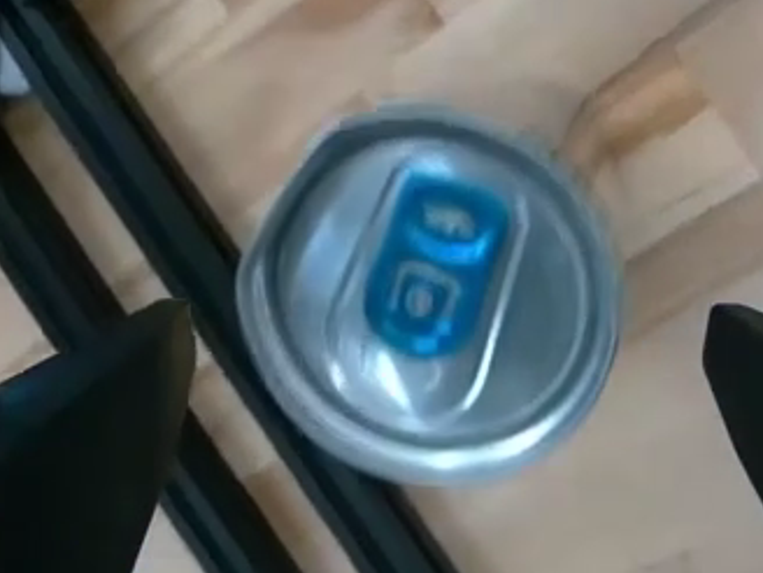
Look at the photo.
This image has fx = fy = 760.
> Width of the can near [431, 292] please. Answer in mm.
I'd say 50 millimetres.
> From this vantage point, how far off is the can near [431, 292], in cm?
9.9 centimetres.
